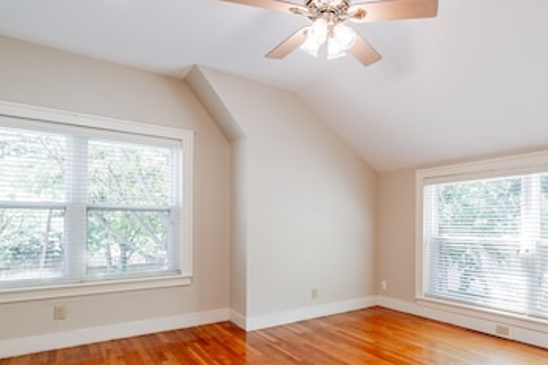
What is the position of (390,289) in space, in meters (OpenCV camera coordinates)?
(1.70, 1.54, 4.62)

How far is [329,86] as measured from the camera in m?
4.05

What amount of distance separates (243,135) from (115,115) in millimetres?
1250

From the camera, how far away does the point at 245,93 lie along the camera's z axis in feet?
13.5

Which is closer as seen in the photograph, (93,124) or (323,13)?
(323,13)

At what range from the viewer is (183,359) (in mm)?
3075

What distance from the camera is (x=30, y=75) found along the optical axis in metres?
3.75

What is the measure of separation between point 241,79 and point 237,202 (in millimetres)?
1358

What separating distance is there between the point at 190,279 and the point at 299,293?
128cm

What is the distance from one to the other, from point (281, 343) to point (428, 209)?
252 centimetres

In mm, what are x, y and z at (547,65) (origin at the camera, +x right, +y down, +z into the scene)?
(2081, -883, 2462)

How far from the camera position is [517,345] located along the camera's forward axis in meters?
2.87

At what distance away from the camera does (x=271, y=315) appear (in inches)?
155

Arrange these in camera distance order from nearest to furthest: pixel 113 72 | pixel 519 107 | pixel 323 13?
pixel 323 13 → pixel 519 107 → pixel 113 72

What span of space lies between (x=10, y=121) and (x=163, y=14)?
1711 mm

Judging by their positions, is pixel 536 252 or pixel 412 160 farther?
pixel 412 160

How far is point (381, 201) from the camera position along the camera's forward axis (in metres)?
4.99

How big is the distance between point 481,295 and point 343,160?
2454 mm

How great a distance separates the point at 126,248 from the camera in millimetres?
3968

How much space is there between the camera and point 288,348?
10.5 feet

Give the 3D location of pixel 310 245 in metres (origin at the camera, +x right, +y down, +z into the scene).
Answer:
(0.51, 0.82, 4.36)

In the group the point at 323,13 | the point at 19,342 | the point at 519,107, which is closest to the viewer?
the point at 323,13
